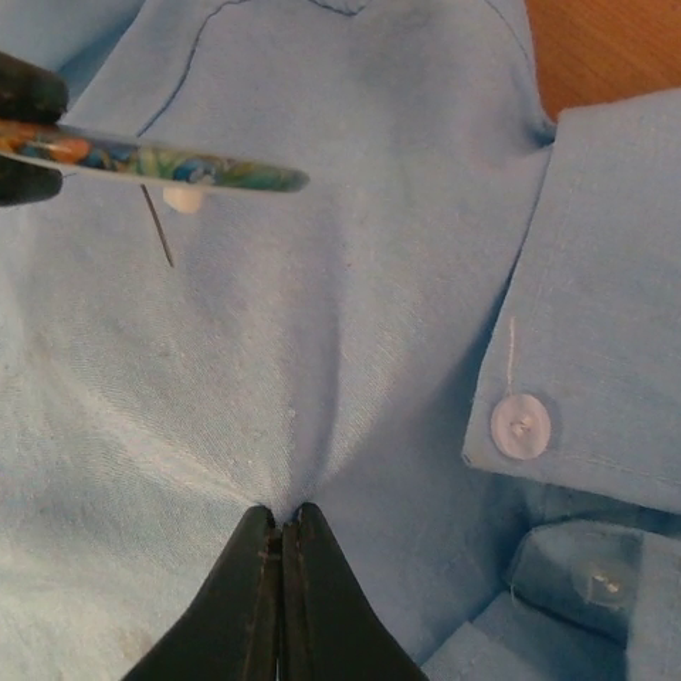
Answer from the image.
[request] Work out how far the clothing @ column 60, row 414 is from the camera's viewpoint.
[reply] 16.6 cm
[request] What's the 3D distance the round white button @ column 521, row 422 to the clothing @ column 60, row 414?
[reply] 12.8 cm
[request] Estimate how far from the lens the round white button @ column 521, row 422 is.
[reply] 9.7 cm
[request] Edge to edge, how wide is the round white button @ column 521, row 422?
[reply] 1.0 cm
